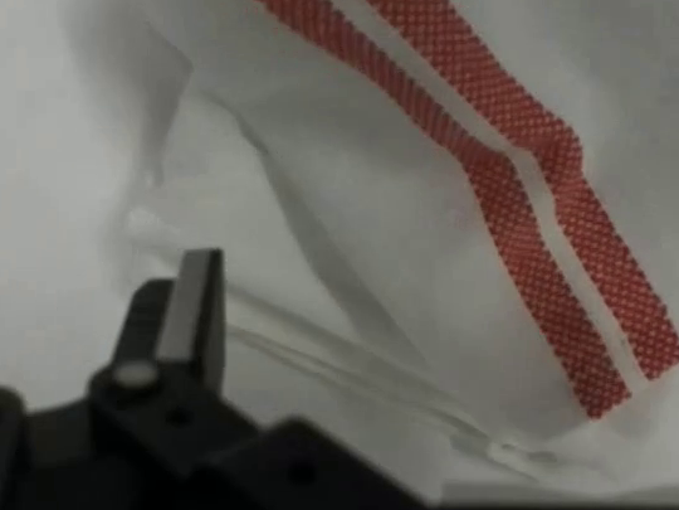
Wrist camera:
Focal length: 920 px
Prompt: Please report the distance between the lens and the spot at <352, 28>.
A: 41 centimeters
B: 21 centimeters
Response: B

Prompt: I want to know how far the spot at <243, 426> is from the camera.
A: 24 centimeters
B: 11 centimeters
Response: B

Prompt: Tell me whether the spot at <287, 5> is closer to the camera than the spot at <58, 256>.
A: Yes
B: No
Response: A

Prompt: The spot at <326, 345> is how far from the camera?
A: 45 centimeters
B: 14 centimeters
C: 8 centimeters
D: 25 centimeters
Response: D

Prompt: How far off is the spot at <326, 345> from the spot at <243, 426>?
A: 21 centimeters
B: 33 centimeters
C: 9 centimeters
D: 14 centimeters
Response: D

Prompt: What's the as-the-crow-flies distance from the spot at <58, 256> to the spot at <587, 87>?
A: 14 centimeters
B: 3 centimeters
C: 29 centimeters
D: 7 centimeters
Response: A

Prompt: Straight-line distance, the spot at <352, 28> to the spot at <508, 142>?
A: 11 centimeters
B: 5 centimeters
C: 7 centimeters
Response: B

